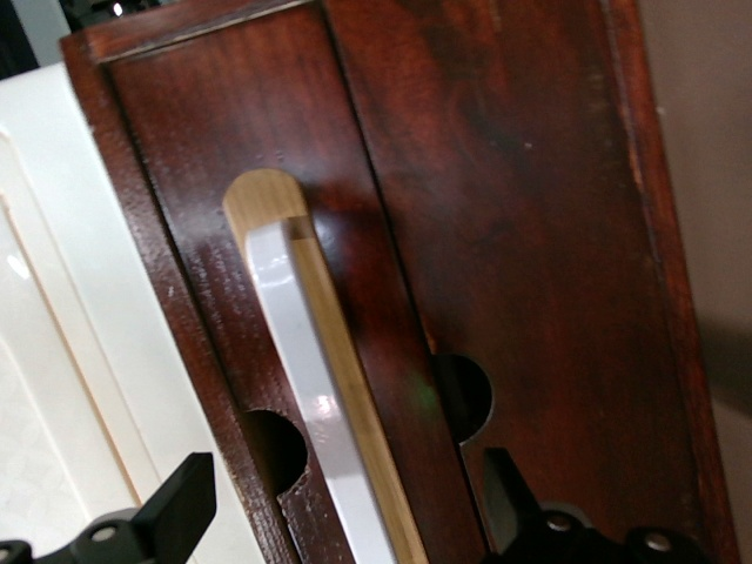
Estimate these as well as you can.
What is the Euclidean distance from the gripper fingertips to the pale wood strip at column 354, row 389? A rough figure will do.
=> 1in.
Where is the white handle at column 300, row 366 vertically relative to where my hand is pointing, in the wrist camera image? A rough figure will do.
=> 1in up.
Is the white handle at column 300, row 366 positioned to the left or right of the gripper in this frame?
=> Left.
